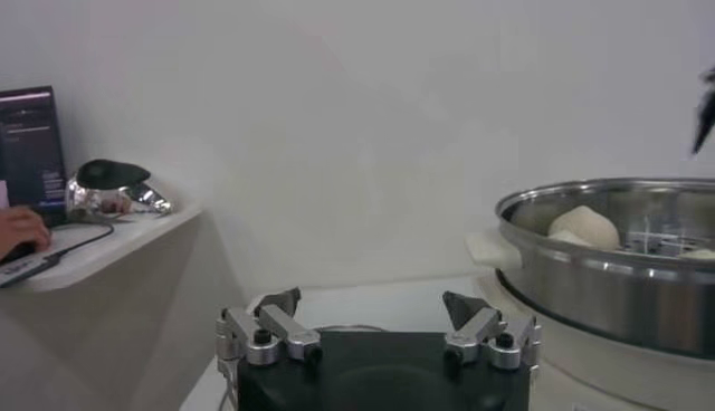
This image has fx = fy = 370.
I'm curious how wide the handle located at [493, 251] is. Give it in centimetres. Reply in plain English.

4.1 centimeters

camera to the handle located at [493, 251] distance pls
Give it in centimetres. Reply in plain English.

Around 35.6 centimeters.

